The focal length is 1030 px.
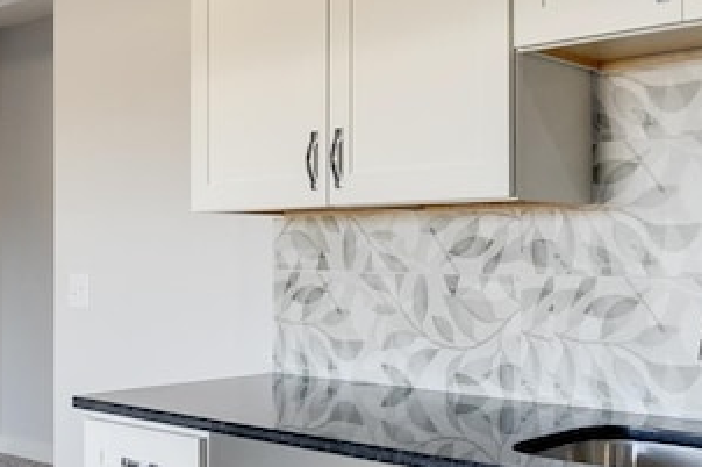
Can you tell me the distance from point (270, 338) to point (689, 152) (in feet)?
4.83

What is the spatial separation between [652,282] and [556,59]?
0.53 metres

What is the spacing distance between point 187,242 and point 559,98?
1.64m

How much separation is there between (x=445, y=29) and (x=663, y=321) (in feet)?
2.61

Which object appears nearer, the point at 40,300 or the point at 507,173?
the point at 507,173

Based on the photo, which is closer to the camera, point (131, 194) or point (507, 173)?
point (507, 173)

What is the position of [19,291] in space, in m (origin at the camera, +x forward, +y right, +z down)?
(6.52, -1.99, 0.35)

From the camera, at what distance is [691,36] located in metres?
1.98

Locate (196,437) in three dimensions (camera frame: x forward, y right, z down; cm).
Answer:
(239, -35, 46)

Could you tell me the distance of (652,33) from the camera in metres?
1.92

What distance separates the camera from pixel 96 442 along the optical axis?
269 cm

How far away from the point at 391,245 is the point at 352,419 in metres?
0.66

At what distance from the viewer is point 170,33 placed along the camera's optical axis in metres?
3.53

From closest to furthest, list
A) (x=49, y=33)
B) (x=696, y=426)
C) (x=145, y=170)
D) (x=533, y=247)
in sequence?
(x=696, y=426) → (x=533, y=247) → (x=145, y=170) → (x=49, y=33)

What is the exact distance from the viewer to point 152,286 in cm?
362

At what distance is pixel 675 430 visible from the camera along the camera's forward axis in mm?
2033

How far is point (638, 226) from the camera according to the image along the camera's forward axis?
7.33 ft

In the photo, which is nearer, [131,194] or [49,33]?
[131,194]

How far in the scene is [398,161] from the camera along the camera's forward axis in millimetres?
2330

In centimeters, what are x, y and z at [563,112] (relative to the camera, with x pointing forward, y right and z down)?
(223, 47, -27)

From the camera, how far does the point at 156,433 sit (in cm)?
249

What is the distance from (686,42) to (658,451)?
0.85m

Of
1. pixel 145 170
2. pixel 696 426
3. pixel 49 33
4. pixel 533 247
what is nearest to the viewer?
pixel 696 426
